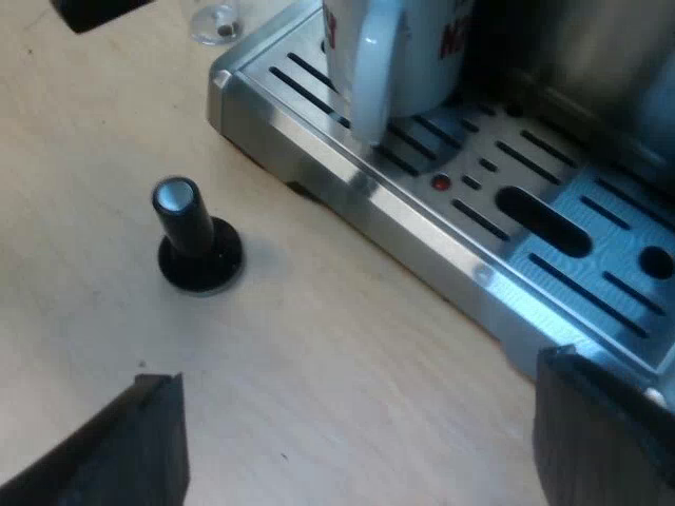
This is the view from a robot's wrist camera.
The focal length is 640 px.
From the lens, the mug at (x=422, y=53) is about 33 centimetres away.
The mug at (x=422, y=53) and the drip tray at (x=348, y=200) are 9 centimetres apart.
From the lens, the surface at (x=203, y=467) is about 33 centimetres away.
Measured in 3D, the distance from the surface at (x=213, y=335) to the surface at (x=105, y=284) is 7 centimetres.
